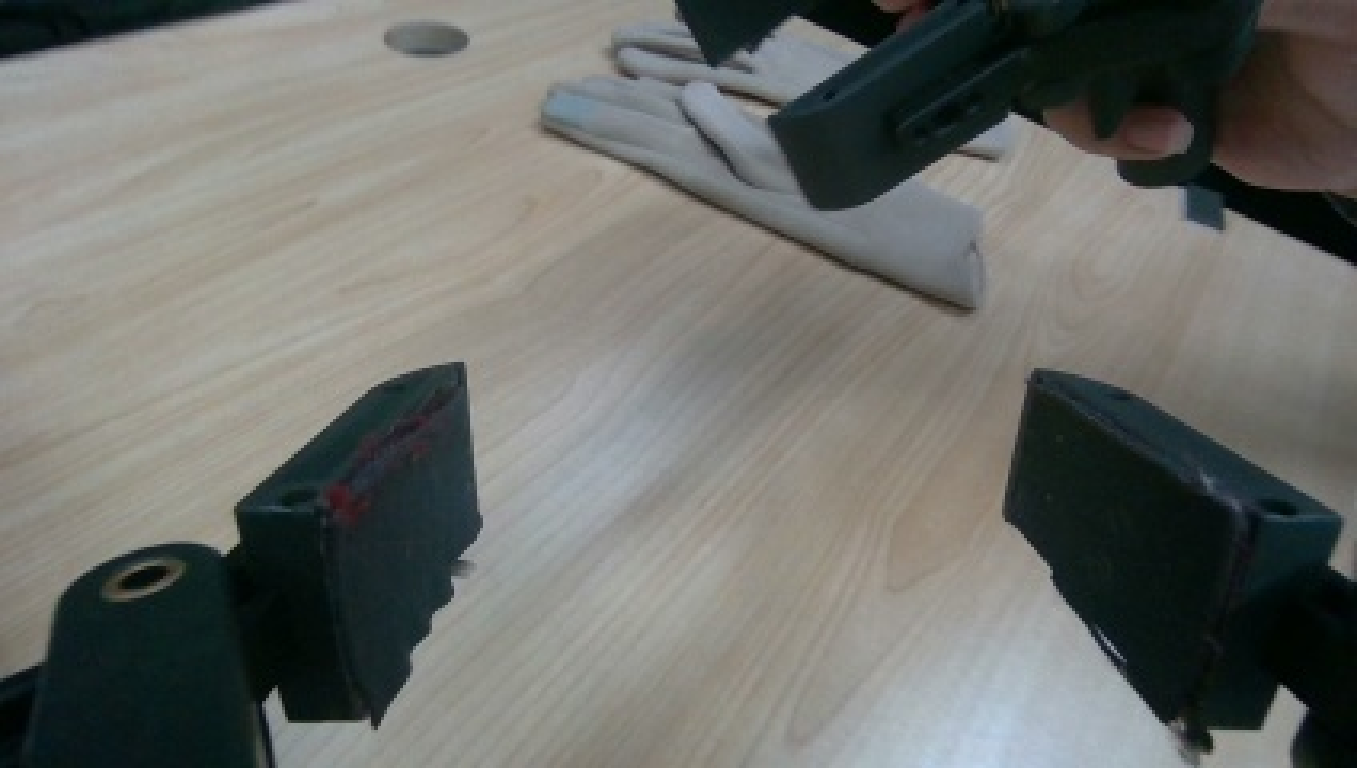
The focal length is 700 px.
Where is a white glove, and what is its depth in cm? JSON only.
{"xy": [670, 129], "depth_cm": 35.5}
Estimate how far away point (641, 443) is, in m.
0.242
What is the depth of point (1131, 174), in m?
0.199
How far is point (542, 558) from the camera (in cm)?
20.8
